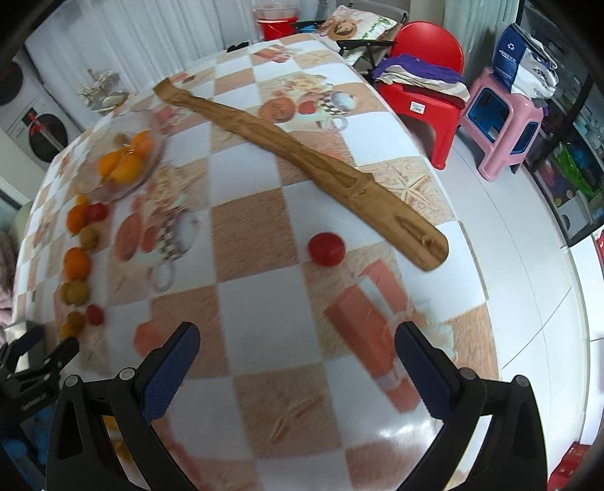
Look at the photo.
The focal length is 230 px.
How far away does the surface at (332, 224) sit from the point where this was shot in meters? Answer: 0.16 m, roughly.
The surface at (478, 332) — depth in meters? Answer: Depth: 0.12 m.
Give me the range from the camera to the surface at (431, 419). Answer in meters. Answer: Approximately 0.11 m.
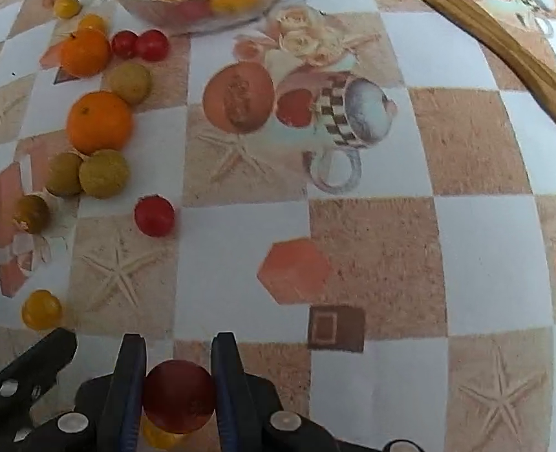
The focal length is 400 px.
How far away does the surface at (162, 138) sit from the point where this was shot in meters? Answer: 0.22 m, roughly.
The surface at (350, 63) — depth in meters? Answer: Depth: 0.22 m.
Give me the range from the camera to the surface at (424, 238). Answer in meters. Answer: Approximately 0.18 m.
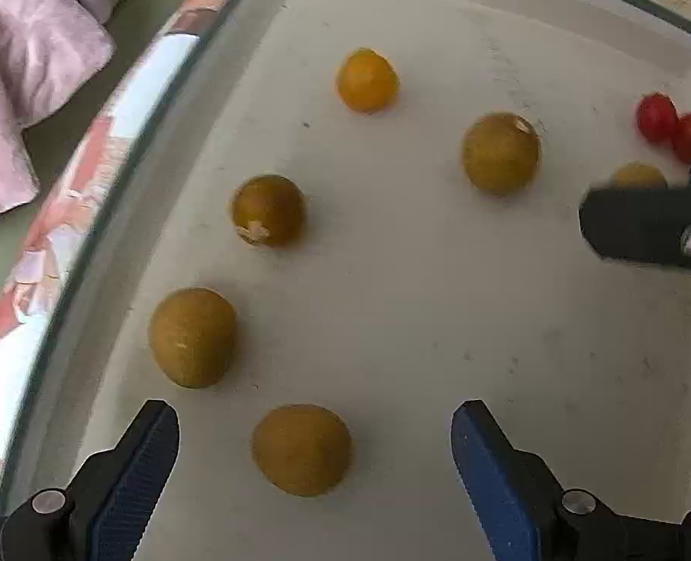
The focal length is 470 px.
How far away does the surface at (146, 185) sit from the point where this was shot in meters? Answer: 0.14 m, roughly.
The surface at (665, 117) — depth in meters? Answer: Depth: 0.15 m.
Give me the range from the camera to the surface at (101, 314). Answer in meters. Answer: Approximately 0.13 m.
